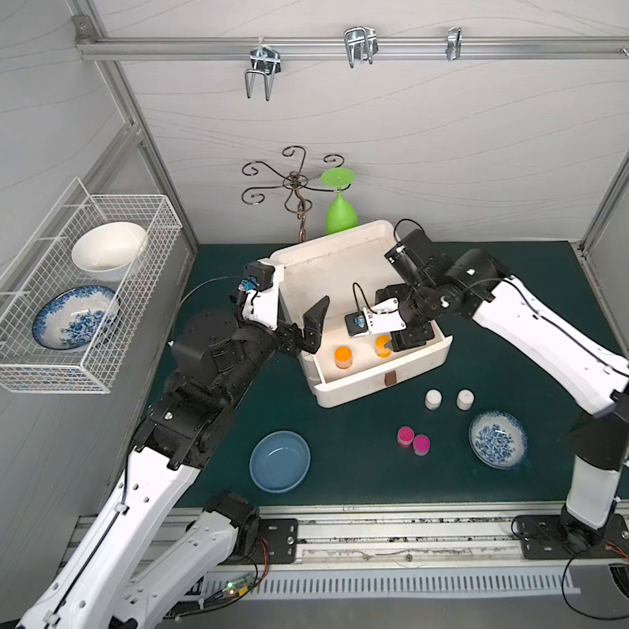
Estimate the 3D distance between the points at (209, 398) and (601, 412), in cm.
45.2
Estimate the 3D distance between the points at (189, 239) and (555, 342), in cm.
106.1
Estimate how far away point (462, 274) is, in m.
0.526
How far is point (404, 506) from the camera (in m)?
0.798
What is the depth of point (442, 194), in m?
1.165
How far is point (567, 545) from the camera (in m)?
0.729
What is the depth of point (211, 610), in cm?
67.9
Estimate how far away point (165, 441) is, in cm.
45.5
